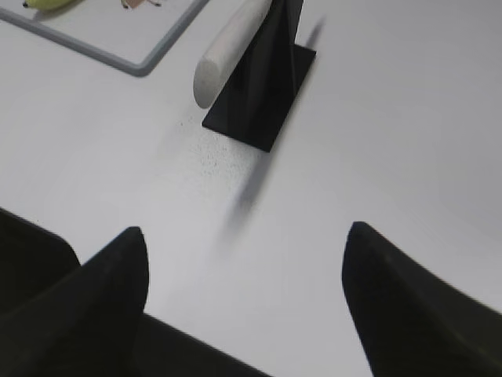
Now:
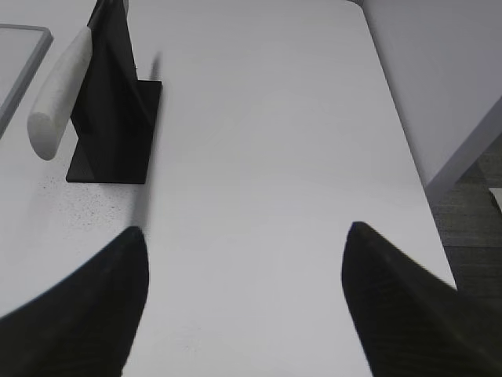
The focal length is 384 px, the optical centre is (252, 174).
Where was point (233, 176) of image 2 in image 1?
[360, 174]
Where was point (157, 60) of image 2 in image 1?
[318, 27]
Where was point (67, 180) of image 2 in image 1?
[203, 124]
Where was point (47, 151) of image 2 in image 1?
[205, 99]
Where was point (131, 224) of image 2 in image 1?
[246, 187]
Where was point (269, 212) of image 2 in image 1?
[387, 226]
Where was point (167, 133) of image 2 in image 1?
[306, 107]
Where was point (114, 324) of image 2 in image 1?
on the gripper
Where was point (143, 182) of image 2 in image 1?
[268, 150]
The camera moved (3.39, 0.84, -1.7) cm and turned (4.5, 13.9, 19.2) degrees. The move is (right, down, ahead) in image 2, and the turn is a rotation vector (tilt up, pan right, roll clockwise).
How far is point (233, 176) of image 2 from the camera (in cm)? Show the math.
Same point in image 1: (360, 174)
Lens distortion: small
Without the rotation = (360, 174) rotated by (-4.5, -13.9, -19.2) degrees = (265, 184)
Parallax in x = 265 - 233 = 32 px
Pixels from centre = 265 - 252 = 13 px
Depth = (focal length · move right - pixels from centre · move ahead) / parallax = (384 · 3.39 - 13 · (-1.7)) / 32 = (1301.76 - (-22.1)) / 32 = 1323.86 / 32 = 41.4 cm
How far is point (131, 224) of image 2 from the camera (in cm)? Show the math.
Same point in image 1: (246, 187)
Lens distortion: small
Without the rotation = (246, 187) rotated by (-4.5, -13.9, -19.2) degrees = (162, 235)
Parallax in x = 162 - 131 = 31 px
Pixels from centre = 162 - 252 = -90 px
Depth = (focal length · move right - pixels from centre · move ahead) / parallax = (384 · 3.39 - (-90) · (-1.7)) / 31 = (1301.76 - 153) / 31 = 1148.76 / 31 = 37.1 cm
